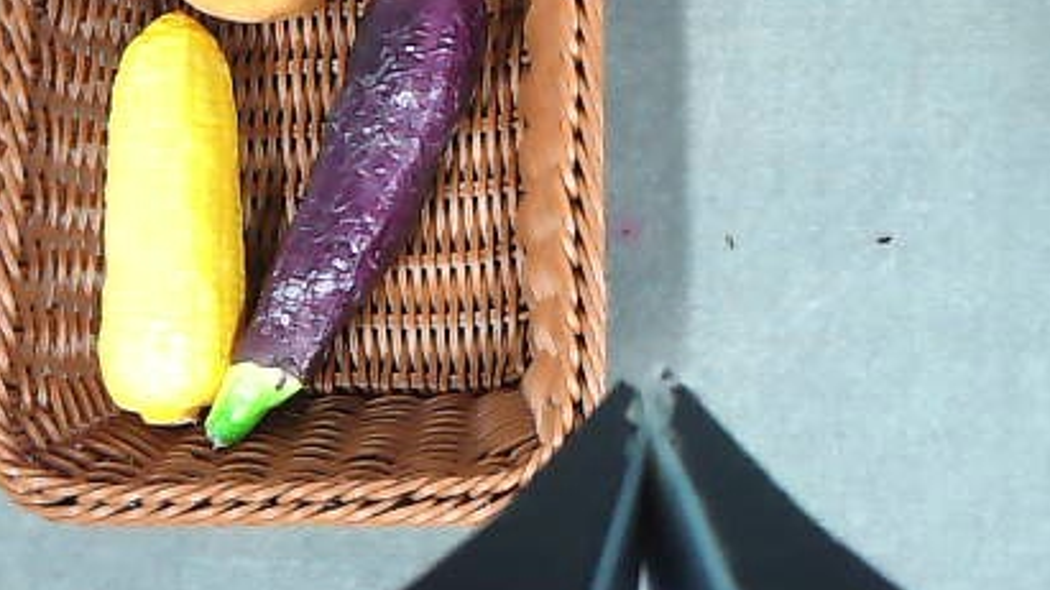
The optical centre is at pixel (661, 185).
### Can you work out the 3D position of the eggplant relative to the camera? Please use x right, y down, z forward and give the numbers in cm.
-7.5, -4.9, 36.1

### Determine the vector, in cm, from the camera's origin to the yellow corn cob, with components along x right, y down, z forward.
-15.2, 1.3, 36.0

